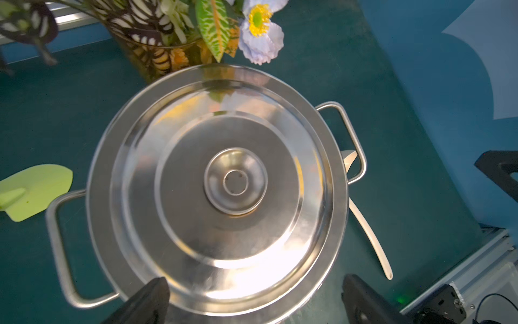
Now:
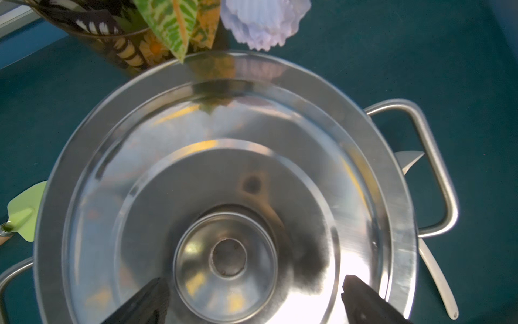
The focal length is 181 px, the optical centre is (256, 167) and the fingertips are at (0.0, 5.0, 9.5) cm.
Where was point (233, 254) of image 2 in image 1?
[238, 181]
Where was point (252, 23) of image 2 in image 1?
[254, 48]
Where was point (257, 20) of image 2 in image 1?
[257, 47]
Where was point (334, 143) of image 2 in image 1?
[298, 122]
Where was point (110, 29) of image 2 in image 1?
[156, 42]
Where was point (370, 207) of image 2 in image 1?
[319, 158]
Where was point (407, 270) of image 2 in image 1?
[343, 198]
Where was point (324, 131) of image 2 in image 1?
[293, 115]
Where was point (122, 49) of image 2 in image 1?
[158, 56]
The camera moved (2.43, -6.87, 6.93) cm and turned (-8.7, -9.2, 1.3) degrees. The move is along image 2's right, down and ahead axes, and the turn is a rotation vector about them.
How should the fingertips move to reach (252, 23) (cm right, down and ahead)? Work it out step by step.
In image 1: (254, 48)
Lens distortion: small
Corrected for the turn = (254, 48) rotated by (8.7, 9.2, -1.3) degrees = (281, 2)
Parallax in x = 281 - 252 = 29 px
Pixels from centre = 281 - 256 = 25 px
Depth = (focal length * move right - pixels from centre * move ahead) / parallax = (181 * 2.43 - 25 * 6.93) / 29 = (439.83 - 173.25) / 29 = 266.58 / 29 = 9.2 cm
Right of the camera ~ -0.2 cm
Down from the camera ~ -6.8 cm
Offset = (right, down, depth) - fingertips = (-0.2, -6.8, 9.2) - (0.0, 5.0, 9.5) = (-0.2, -11.8, -0.3) cm
Between the fingers? no
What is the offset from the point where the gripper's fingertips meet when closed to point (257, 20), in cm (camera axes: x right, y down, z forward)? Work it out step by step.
In image 1: (257, 47)
Lens distortion: small
Corrected for the turn = (257, 47) rotated by (8.7, 9.2, -1.3) degrees = (285, 0)
Parallax in x = 285 - 257 = 28 px
Pixels from centre = 285 - 256 = 29 px
Depth = (focal length * move right - pixels from centre * move ahead) / parallax = (181 * 2.43 - 29 * 6.93) / 28 = (439.83 - 200.97) / 28 = 238.86 / 28 = 8.5 cm
Right of the camera ~ 0.0 cm
Down from the camera ~ -6.5 cm
Offset = (right, down, depth) - fingertips = (0.0, -6.5, 8.5) - (0.0, 5.0, 9.5) = (0.0, -11.5, -1.0) cm
Between the fingers? no
